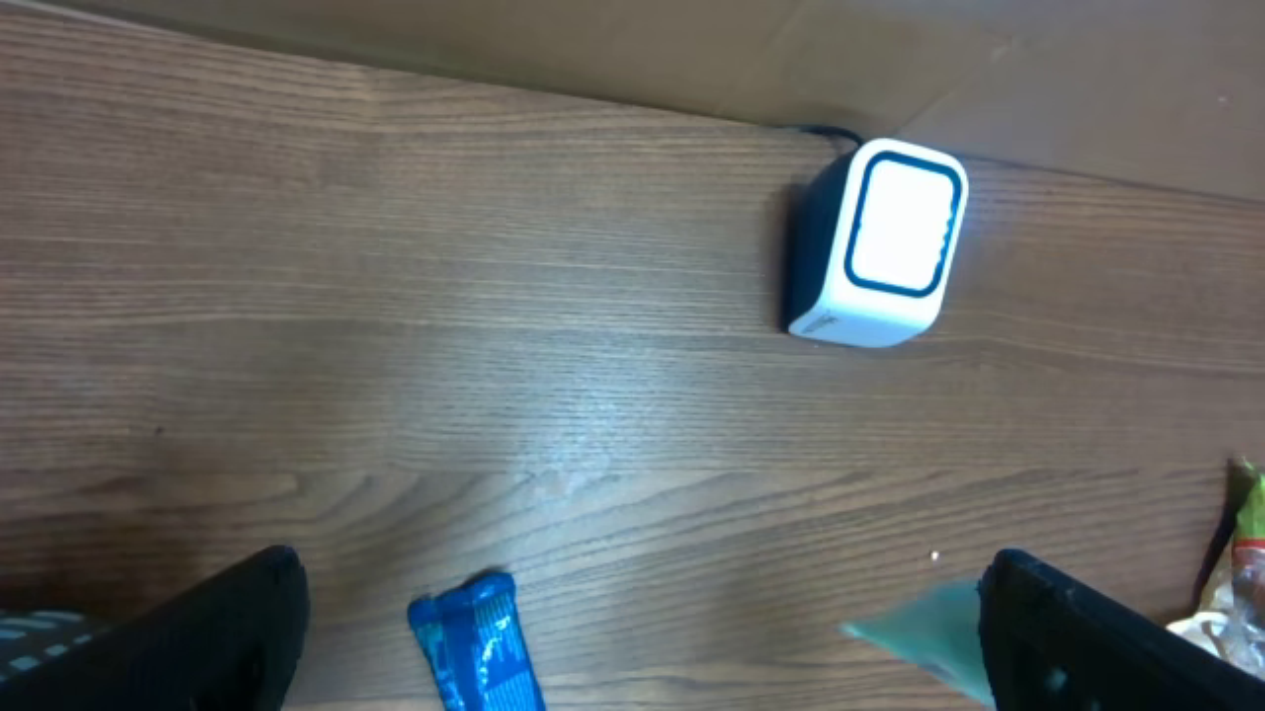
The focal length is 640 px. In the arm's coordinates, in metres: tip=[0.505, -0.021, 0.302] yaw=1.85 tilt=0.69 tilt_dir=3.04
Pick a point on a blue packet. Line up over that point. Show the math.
Blue packet: pixel (463, 623)
Spot straight below the gripper: (480, 498)
Gap right in the image ~ -0.008 m
Gap up in the image ~ -0.067 m
Image right, in the arm's axes = (cos(yaw), sin(yaw)) = (cos(1.85), sin(1.85)) = (-0.276, 0.961)
Image up, in the arm's axes = (-sin(yaw), cos(yaw)) = (-0.961, -0.276)
Move = gap right * image right + gap up * image up = -0.008 * (-0.276, 0.961) + (-0.067) * (-0.961, -0.276) = (0.067, 0.011) m
New position = tip + move = (0.505, -0.021) + (0.067, 0.011) = (0.572, -0.010) m
Distance to move = sqrt(0.067**2 + 0.011**2) = 0.068 m
Lined up to begin with (within 0.02 m)? 0.068 >= 0.02, so no
